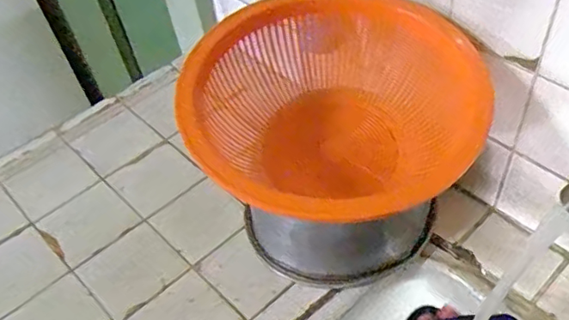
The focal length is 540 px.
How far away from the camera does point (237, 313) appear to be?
2.089 ft

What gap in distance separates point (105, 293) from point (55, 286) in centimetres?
6.6

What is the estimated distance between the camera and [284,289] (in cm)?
64.9

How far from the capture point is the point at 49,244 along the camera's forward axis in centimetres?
73.8

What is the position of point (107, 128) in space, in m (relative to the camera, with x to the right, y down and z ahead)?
(-0.279, -0.049, 0.899)

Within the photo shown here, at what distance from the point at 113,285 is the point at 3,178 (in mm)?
289

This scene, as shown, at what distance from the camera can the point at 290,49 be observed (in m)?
0.638

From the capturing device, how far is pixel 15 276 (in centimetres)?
71.1

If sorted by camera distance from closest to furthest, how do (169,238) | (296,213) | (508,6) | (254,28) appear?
1. (296,213)
2. (508,6)
3. (254,28)
4. (169,238)

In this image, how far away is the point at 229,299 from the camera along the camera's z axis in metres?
0.651

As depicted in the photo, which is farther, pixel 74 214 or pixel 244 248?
pixel 74 214

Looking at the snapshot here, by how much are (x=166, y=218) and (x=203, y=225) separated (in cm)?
6.1

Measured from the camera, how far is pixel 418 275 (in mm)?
646

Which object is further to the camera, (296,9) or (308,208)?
(296,9)

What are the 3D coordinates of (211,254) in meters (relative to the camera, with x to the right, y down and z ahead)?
(-0.091, 0.121, 0.694)

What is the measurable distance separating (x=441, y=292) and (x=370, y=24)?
1.108ft

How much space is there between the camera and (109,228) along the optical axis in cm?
74.5

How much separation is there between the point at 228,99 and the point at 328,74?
143 millimetres

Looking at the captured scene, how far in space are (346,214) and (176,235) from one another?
34.4 centimetres

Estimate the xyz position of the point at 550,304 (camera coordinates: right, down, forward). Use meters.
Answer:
(0.307, 0.167, 0.597)

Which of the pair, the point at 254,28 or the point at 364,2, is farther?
the point at 364,2

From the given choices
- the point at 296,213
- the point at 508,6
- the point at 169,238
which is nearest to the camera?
the point at 296,213

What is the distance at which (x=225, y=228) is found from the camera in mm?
713
